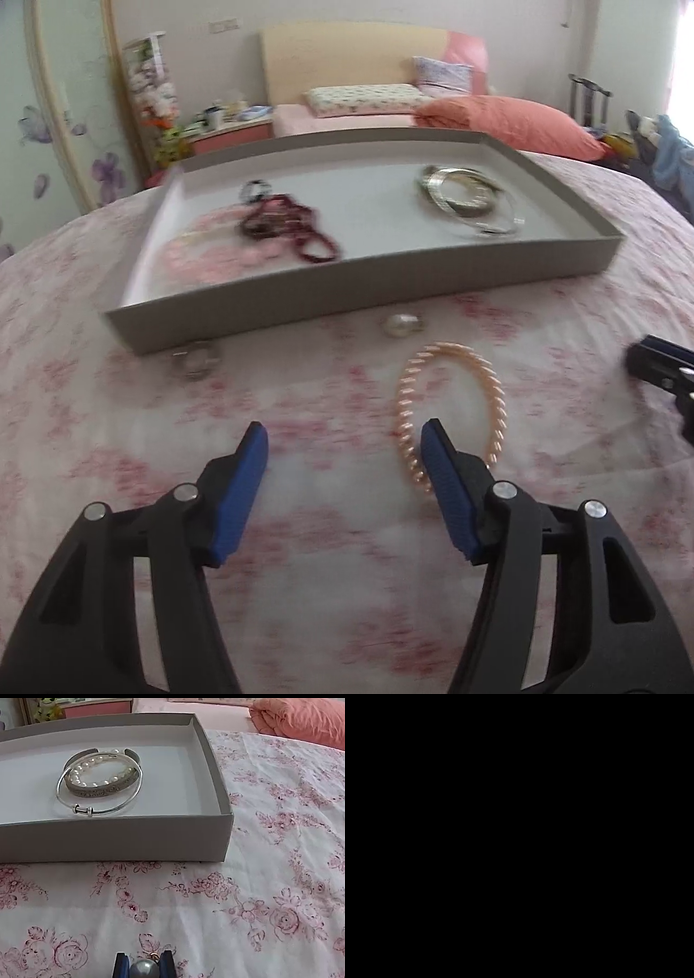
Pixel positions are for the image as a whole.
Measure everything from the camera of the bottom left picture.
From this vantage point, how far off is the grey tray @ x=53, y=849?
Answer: 16.1 centimeters from the camera.
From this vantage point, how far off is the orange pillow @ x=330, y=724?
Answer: 94.1 centimeters from the camera.
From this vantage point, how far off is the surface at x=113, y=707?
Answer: 173.2 centimeters from the camera.
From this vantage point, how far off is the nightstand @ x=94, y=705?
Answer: 171.6 centimeters from the camera.
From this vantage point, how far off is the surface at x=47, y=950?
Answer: 12.5 centimeters from the camera.
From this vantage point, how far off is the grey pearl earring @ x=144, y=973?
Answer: 11.1 centimeters from the camera.
